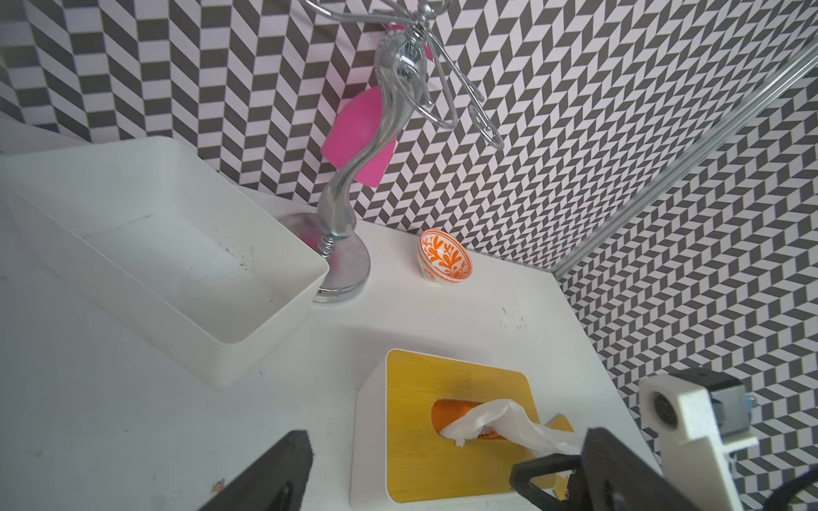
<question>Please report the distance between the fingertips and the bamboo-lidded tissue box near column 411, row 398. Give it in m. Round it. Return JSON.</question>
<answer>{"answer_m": 0.21}</answer>
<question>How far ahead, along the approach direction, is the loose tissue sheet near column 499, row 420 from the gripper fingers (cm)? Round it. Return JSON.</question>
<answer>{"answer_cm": 13}</answer>
